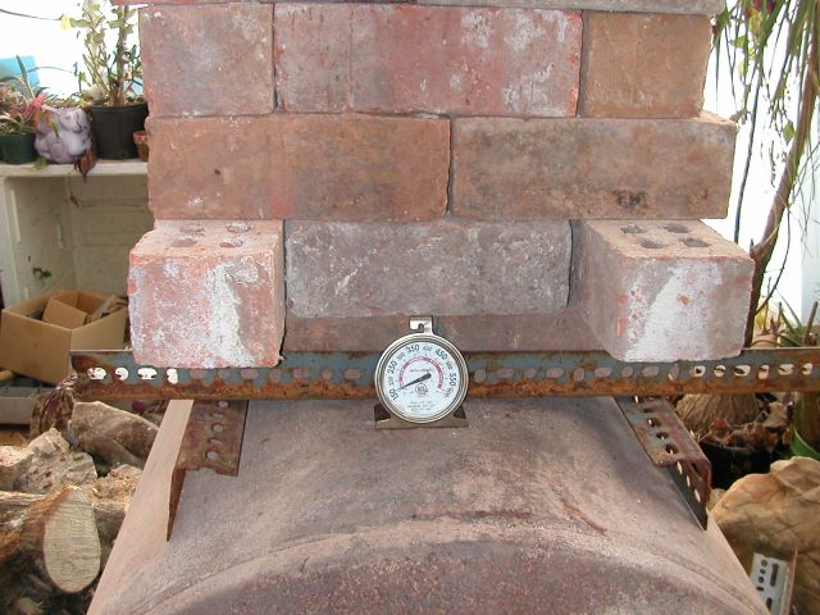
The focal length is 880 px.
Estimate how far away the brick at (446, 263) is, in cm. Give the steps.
Edge pixels: (285, 271), (570, 267)
Real size ≈ 21.8 cm
Apparent size = sqrt((570 - 285)^2 + (271 - 267)^2) = 285 px
Depth = focal length * real size / apparent size = 880 * 21.8 / 285 = 67.3 cm
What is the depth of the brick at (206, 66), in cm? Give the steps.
Edge pixels: (141, 59), (273, 59)
Real size ≈ 10.2 cm
Apparent size = 273 - 141 = 132 px
Depth = focal length * real size / apparent size = 880 * 10.2 / 132 = 68.0 cm
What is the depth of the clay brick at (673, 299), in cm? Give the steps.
Edge pixels: (571, 288), (752, 288)
Real size ≈ 13.4 cm
Apparent size = 752 - 571 = 181 px
Depth = focal length * real size / apparent size = 880 * 13.4 / 181 = 65.1 cm
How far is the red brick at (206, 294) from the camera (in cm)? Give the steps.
Edge pixels: (127, 294), (284, 294)
Real size ≈ 11.3 cm
Apparent size = 284 - 127 = 157 px
Depth = focal length * real size / apparent size = 880 * 11.3 / 157 = 63.3 cm
